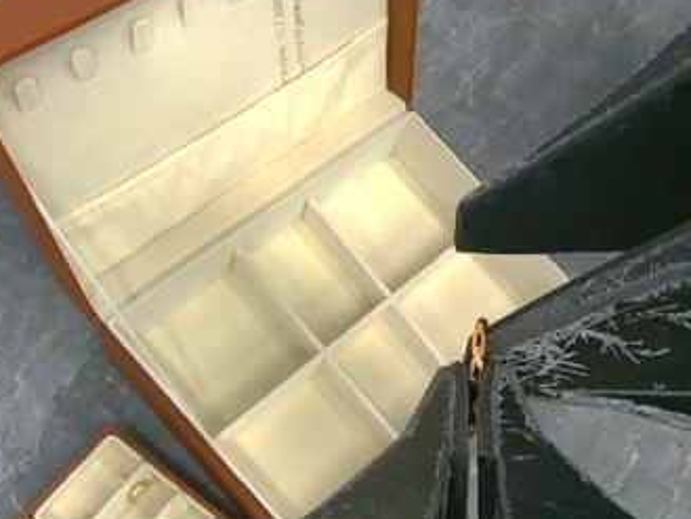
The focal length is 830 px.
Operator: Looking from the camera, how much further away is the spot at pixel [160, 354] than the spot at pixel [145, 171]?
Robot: 7.1 centimetres.
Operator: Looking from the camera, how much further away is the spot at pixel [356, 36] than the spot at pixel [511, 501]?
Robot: 39.1 centimetres.
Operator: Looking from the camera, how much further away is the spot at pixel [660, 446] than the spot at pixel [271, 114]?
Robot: 7.4 centimetres.
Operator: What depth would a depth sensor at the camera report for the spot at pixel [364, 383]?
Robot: 51.2 centimetres.
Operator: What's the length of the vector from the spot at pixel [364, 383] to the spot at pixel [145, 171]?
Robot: 18.3 centimetres.
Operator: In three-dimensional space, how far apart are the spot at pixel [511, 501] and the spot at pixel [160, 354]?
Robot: 43.1 centimetres.
